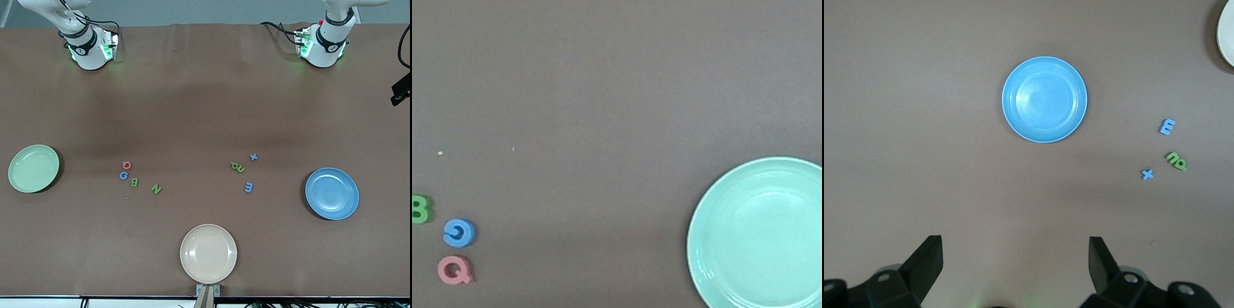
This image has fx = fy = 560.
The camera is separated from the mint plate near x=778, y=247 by 59.4 cm.
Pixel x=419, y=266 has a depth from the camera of 66.2 cm.
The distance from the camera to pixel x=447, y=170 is 65.7 cm.
